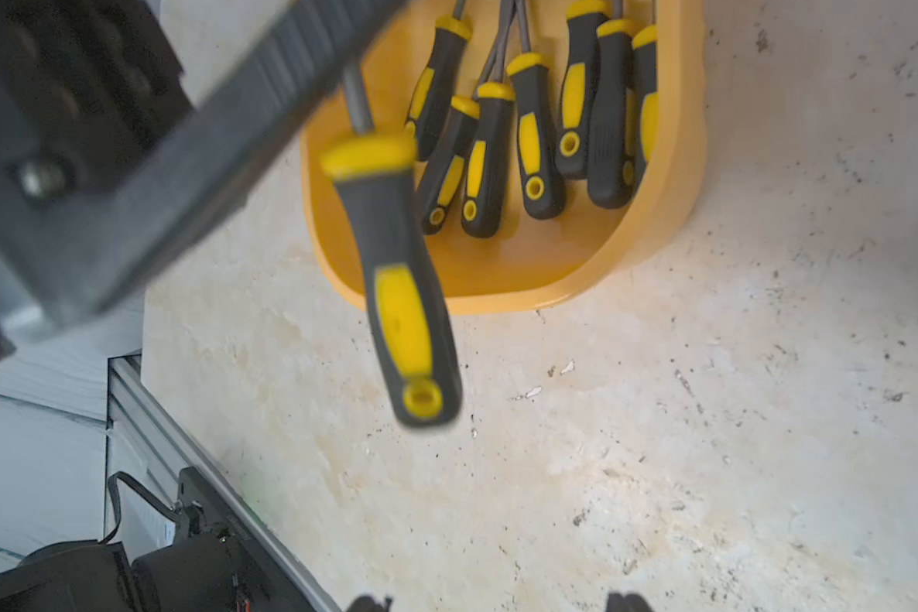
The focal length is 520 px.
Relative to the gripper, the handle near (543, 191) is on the right.
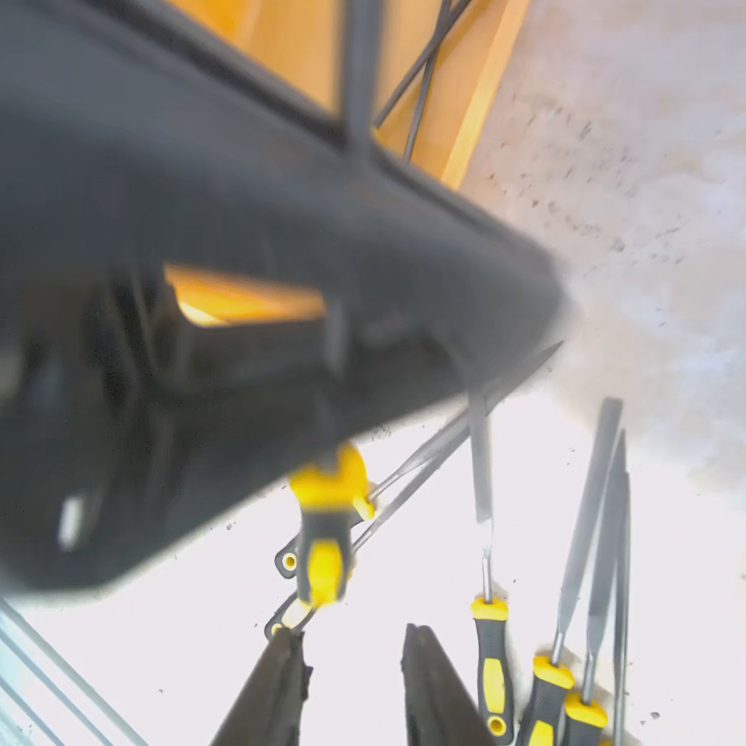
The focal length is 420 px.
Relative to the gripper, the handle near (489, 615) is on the right.
